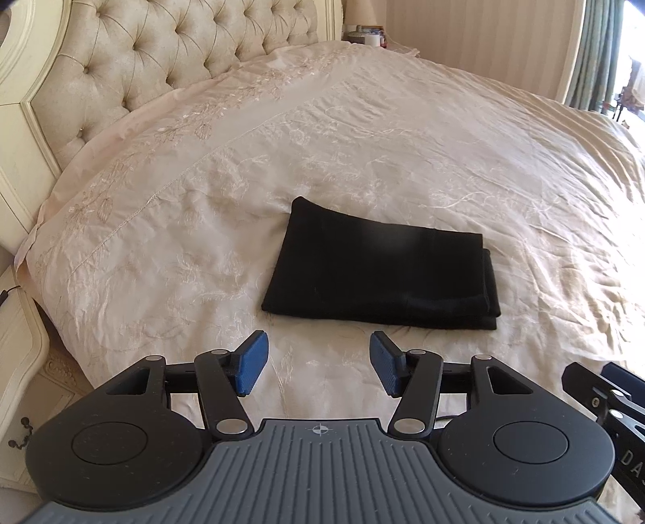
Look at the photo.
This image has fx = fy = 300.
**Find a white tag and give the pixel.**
Not in the image

